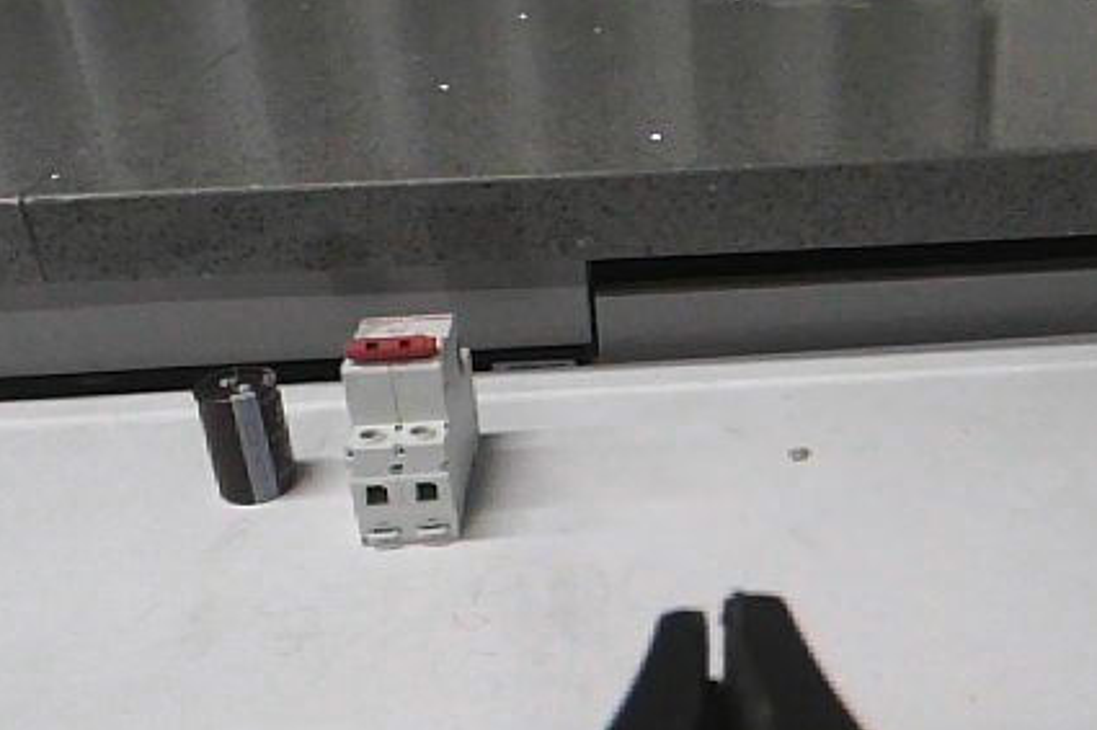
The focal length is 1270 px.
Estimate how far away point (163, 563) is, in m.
0.460
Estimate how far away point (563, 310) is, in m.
0.585
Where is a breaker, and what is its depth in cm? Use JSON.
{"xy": [411, 398], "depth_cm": 45.3}
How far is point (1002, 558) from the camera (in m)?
0.442
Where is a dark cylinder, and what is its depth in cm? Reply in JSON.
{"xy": [238, 398], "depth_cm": 47.5}
